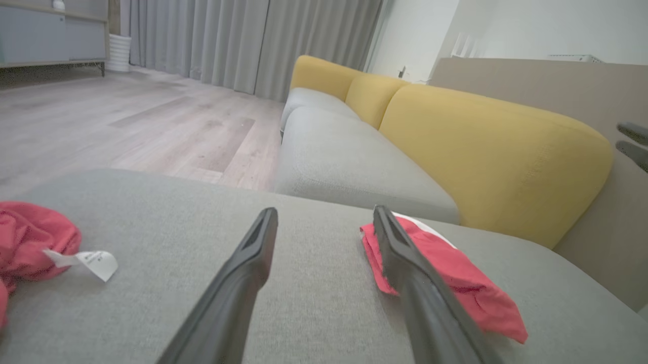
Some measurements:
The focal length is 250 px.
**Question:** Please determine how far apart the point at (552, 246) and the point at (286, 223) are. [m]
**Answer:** 0.92 meters

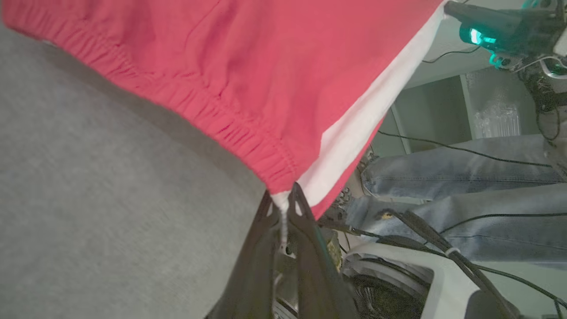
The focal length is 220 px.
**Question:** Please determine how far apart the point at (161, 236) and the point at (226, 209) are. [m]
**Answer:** 0.06 meters

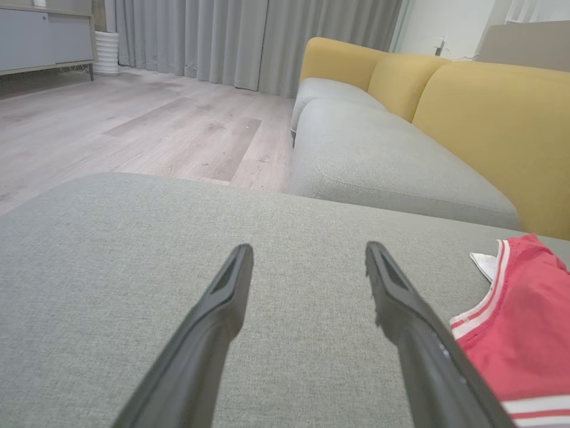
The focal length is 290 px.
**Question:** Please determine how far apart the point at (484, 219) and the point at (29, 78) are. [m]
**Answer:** 3.17 meters

